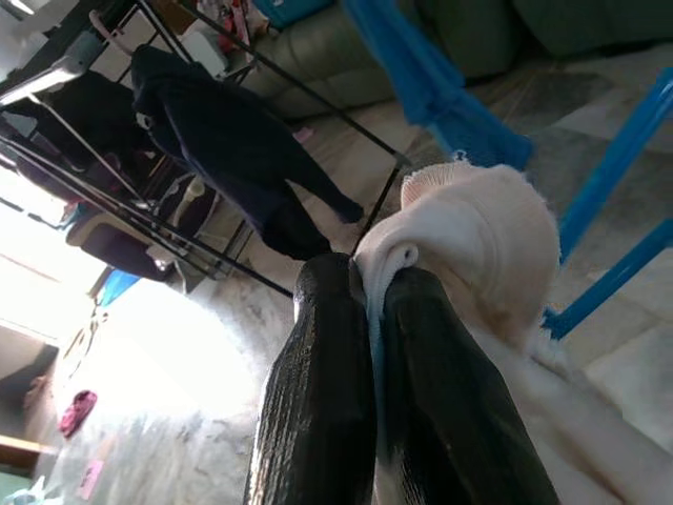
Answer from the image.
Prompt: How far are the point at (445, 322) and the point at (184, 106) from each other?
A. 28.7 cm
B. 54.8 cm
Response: B. 54.8 cm

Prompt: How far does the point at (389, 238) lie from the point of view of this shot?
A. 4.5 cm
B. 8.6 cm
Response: B. 8.6 cm

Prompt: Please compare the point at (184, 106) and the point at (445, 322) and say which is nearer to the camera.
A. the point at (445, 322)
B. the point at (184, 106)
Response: A. the point at (445, 322)

